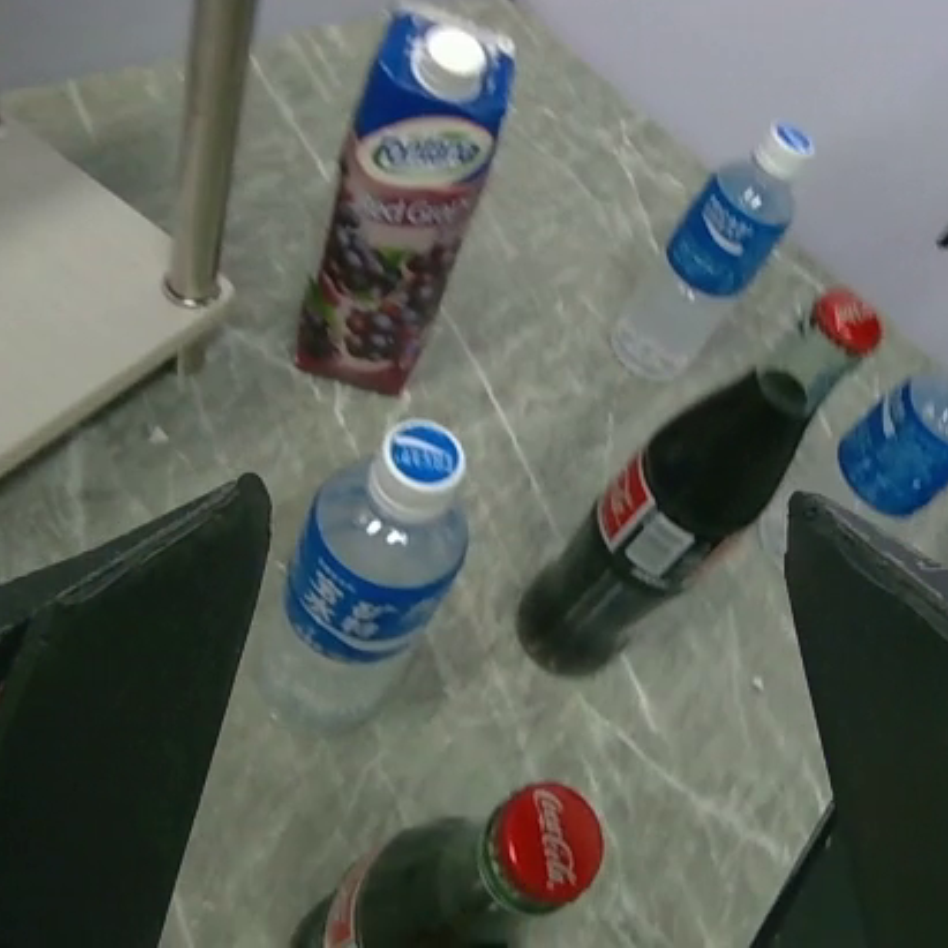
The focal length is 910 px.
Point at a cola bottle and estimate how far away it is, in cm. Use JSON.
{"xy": [697, 485], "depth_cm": 37.7}
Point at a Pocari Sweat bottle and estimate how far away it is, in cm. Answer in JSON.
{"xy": [739, 215], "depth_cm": 57.1}
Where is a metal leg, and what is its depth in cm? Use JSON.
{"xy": [227, 3], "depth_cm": 35.9}
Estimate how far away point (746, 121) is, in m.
0.897
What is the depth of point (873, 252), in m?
0.876
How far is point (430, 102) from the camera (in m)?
0.419
